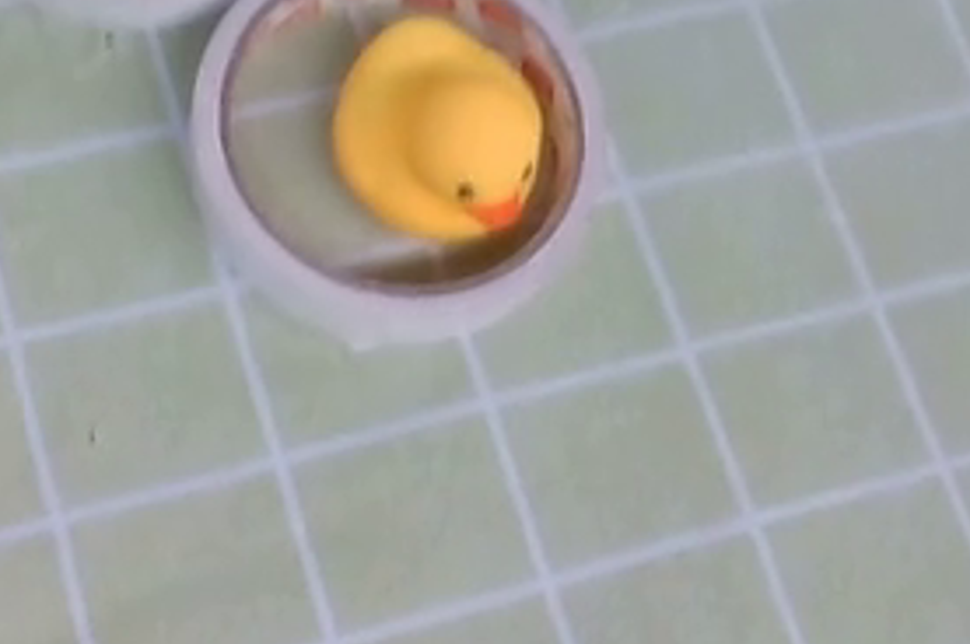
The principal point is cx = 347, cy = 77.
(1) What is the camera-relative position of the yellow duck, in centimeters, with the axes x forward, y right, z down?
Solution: 45.6, 1.9, 1.1
